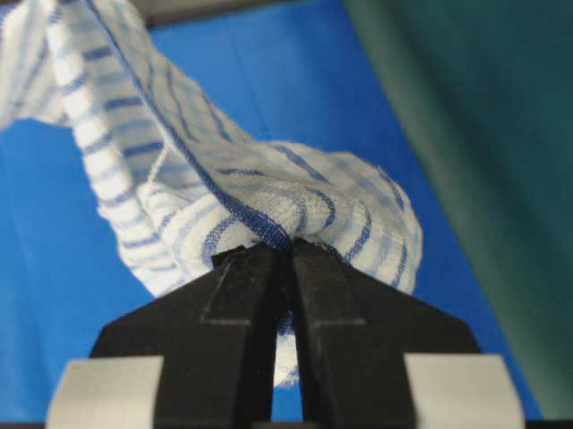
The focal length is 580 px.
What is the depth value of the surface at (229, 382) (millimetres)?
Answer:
77 mm
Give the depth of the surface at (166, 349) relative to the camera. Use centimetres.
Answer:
8.0 cm
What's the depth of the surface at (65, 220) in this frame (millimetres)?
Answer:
541 mm
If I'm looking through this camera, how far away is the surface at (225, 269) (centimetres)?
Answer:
11.8 cm
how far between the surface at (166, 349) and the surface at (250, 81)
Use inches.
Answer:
21.4 in
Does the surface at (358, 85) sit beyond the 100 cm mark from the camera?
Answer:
no
